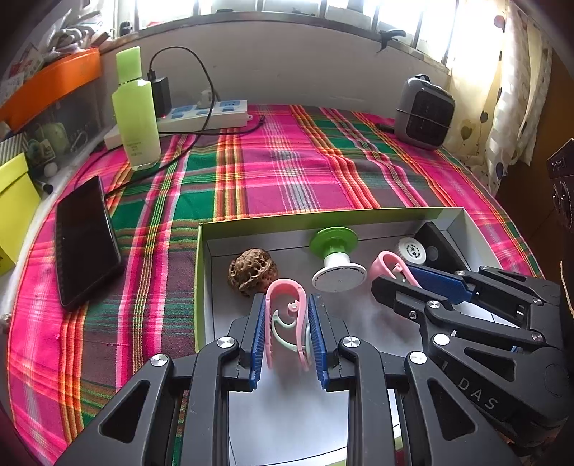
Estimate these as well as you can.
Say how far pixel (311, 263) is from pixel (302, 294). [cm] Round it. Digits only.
4
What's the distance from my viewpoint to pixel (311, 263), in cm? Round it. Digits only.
16
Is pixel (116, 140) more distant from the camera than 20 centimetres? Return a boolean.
True
